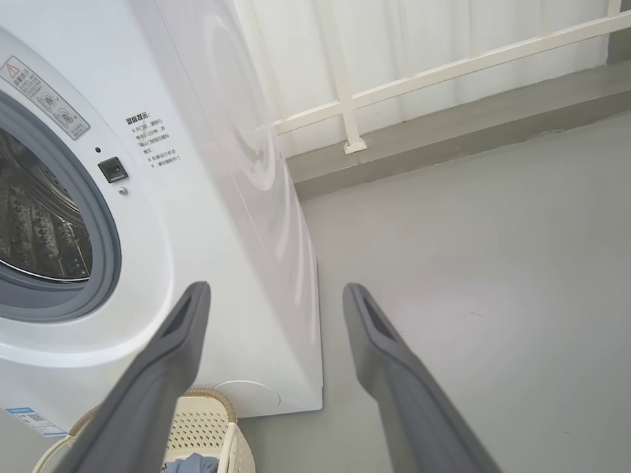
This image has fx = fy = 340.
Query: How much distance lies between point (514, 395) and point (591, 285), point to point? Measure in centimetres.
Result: 26.7
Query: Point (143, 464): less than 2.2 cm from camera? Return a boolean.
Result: False
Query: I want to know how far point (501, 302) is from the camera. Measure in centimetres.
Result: 64.6
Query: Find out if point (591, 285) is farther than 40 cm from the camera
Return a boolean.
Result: True
